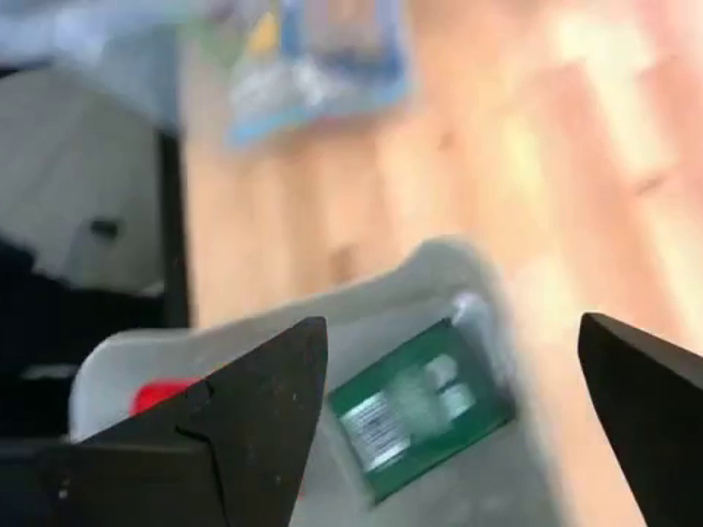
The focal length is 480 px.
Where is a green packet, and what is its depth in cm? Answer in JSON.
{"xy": [419, 404], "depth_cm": 22.9}
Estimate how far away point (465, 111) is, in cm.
30.1
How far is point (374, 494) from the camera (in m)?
0.221
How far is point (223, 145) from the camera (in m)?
0.330
